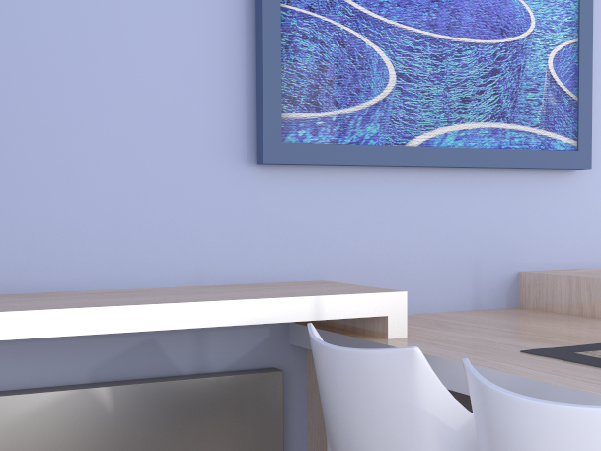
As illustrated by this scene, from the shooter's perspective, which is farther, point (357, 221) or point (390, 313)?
point (357, 221)

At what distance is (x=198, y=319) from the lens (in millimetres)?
2038

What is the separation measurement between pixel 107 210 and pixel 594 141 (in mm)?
1796

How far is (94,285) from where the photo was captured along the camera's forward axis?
2.39 m

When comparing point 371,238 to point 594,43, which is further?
point 594,43

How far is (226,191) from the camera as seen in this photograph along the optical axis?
2565 mm

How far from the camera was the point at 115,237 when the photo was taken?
241 cm

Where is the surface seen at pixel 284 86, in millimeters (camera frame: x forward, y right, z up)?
(2573, -47, 405)

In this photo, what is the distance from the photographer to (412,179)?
286 cm

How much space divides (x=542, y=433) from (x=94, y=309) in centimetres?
105

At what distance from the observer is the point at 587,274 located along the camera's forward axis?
114 inches

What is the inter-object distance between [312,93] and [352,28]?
0.24 metres

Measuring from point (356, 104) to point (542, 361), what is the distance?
1072 mm

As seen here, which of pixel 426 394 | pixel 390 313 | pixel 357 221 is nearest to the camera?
pixel 426 394

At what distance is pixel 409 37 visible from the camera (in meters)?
2.77

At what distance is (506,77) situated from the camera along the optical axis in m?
2.94

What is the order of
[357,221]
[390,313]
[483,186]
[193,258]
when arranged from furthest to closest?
[483,186] > [357,221] > [193,258] > [390,313]

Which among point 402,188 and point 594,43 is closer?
point 402,188

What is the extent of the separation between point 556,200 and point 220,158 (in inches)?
50.0

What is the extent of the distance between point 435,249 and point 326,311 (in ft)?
2.67

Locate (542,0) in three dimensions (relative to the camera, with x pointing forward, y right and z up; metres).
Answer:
(3.00, 0.80, 0.75)

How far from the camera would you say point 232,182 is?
2573 mm

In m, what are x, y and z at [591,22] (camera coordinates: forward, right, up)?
(3.10, 1.00, 0.70)
